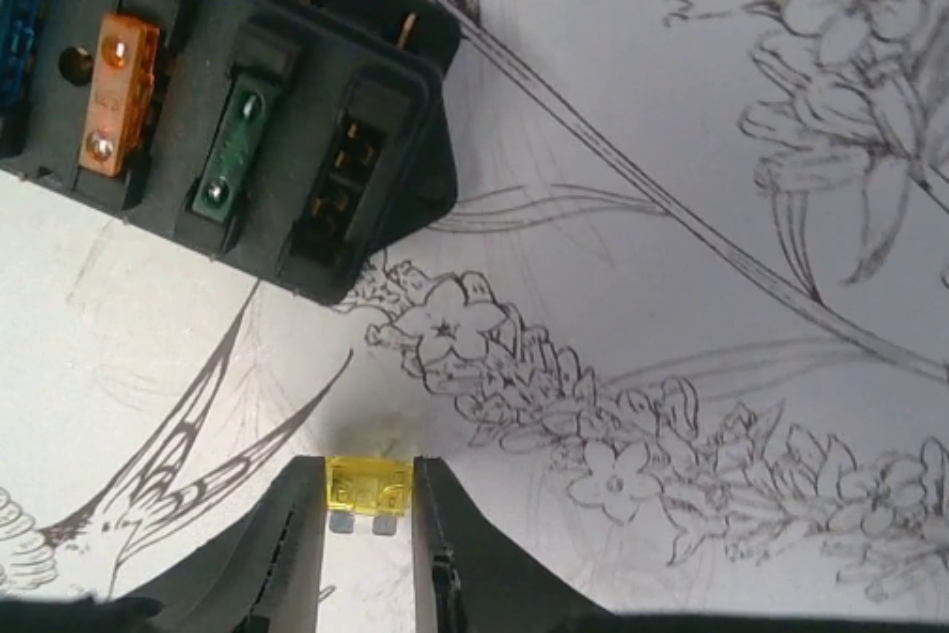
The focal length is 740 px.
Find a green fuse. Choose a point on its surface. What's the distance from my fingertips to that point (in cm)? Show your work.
Where the fingertips would meet: at (347, 475), depth: about 14.9 cm
Green fuse: at (250, 100), depth: about 9.2 cm
Ahead = object depth - fingertip depth = 9.2 - 14.9 = -5.7 cm
Right of the fingertips: about -1.0 cm
Down from the fingertips: about -5.3 cm
Straight-line distance = sqrt(ahead^2 + right^2 + down^2) = sqrt((-5.7)^2 + (-1.0)^2 + (-5.3)^2) = 7.8 cm
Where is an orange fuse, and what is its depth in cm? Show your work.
Pixel: (121, 85)
Edge pixels: (107, 175), (133, 18)
Apparent size = sqrt((133 - 107)^2 + (175 - 18)^2) = 159 px
Actual size: about 1.9 cm
Distance = focal length * actual size / apparent size = 740 * 1.9 / 159 = 8.8 cm
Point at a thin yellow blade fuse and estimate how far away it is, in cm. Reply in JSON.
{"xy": [367, 485], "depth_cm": 14.6}
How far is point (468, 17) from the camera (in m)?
0.118
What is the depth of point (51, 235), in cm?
13.8
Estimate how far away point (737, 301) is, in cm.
13.8
